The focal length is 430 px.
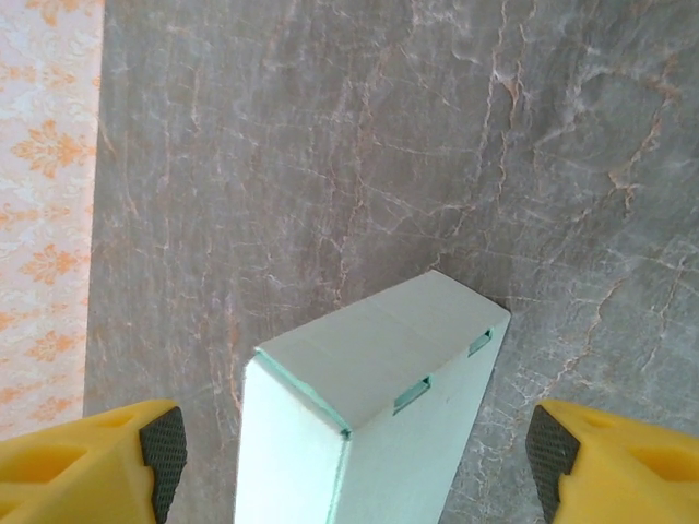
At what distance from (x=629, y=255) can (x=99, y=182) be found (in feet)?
1.495

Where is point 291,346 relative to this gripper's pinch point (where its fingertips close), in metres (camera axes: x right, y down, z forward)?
(-0.019, -0.009, 0.034)

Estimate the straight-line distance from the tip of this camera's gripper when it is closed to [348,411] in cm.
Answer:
1.7

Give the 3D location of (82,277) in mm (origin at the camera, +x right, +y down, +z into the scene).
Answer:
(-329, 23, 512)

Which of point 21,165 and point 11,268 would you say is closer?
point 21,165

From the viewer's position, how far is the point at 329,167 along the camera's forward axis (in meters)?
0.227

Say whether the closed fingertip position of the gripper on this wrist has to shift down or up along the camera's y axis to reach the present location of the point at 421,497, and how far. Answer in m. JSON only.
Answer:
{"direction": "down", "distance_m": 0.067}

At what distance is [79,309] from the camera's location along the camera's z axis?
53.9 centimetres

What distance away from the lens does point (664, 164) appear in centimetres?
13.5

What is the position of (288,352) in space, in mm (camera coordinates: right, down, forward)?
(-19, 27, 125)

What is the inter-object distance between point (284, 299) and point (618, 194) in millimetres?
193

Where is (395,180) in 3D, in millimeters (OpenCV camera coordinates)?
(20, -37, 202)

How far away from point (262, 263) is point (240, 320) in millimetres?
56

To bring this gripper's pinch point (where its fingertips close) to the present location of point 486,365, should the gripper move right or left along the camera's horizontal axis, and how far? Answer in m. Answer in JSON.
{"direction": "right", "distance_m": 0.055}

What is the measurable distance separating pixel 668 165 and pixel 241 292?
0.252 meters

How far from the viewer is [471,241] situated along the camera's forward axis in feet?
0.601

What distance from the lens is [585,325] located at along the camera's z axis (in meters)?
0.160

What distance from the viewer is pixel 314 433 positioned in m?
0.111

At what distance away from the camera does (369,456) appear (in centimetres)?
11.9

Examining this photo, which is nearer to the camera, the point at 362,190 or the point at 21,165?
the point at 362,190

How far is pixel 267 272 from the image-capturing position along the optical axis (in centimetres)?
28.0

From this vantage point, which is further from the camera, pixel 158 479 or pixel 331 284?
pixel 331 284

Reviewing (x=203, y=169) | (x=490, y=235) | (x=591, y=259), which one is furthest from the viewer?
(x=203, y=169)

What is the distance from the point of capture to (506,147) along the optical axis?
0.166m

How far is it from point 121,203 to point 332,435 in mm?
380

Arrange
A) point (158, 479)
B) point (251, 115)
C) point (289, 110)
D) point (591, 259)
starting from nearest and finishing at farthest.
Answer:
point (158, 479) → point (591, 259) → point (289, 110) → point (251, 115)

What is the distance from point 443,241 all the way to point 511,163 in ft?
0.147
